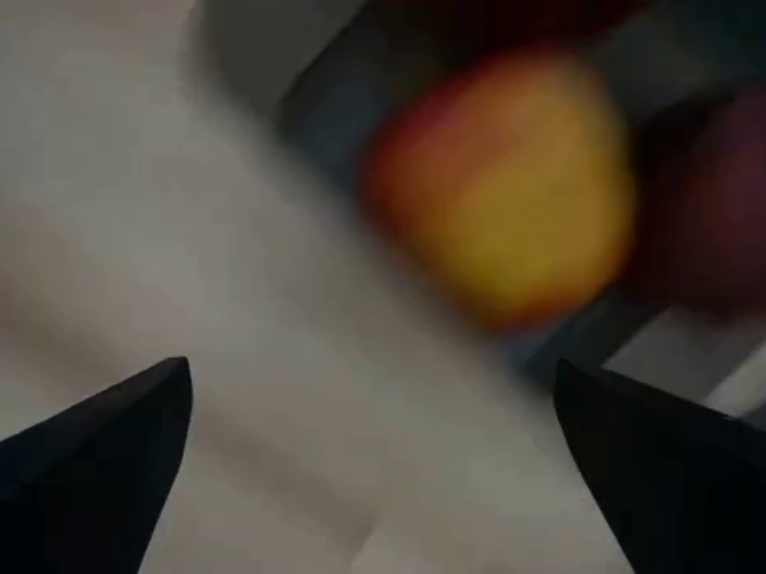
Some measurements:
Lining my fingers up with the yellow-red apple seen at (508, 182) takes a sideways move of 4.0 cm right.
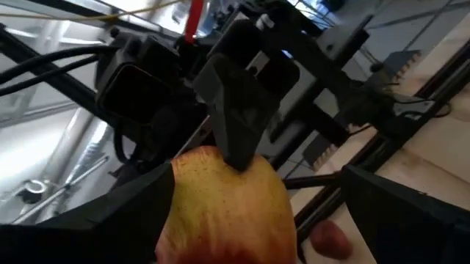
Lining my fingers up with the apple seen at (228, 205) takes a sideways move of 1.5 cm left.
